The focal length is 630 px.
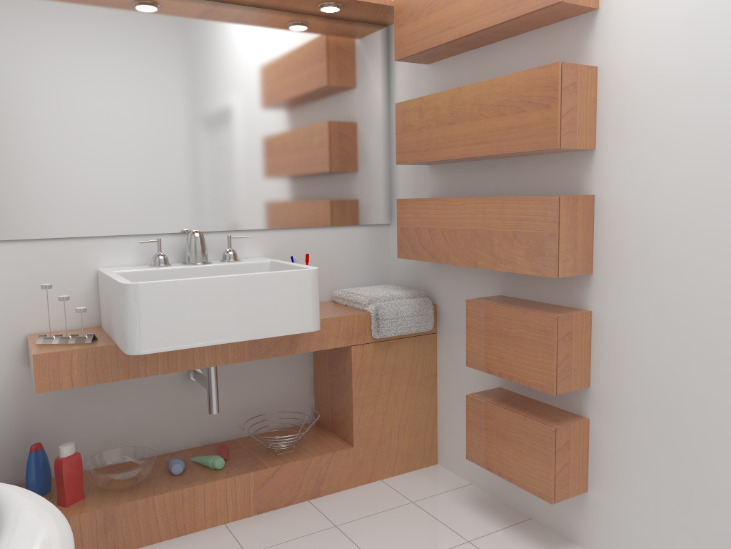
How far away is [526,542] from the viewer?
2.13 metres

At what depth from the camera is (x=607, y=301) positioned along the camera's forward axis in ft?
6.34

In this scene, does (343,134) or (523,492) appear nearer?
(523,492)

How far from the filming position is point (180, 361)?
216cm

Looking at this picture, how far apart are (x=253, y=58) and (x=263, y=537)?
5.96 ft

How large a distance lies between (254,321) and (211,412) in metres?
0.49

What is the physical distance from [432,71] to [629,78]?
959 millimetres

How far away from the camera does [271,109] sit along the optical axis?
2605 mm

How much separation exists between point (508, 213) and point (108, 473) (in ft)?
5.55

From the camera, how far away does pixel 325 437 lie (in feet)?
8.70

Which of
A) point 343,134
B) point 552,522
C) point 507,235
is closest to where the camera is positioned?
point 507,235

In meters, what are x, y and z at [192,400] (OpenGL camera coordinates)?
(-0.70, -0.51, -2.56)

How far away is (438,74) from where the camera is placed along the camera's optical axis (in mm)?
2559

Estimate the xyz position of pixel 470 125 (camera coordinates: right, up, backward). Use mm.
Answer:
(361, 510, -2168)

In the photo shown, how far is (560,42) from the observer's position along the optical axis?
79.2 inches

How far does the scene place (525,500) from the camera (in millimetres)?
2313

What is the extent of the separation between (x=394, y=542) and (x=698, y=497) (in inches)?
37.9

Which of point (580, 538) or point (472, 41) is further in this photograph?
point (472, 41)

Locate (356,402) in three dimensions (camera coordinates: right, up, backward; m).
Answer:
(-0.04, -0.51, -2.53)

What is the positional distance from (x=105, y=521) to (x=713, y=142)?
214 cm

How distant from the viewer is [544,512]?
2235 mm

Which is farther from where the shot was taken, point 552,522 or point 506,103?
point 552,522

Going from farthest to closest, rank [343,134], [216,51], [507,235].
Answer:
[343,134], [216,51], [507,235]
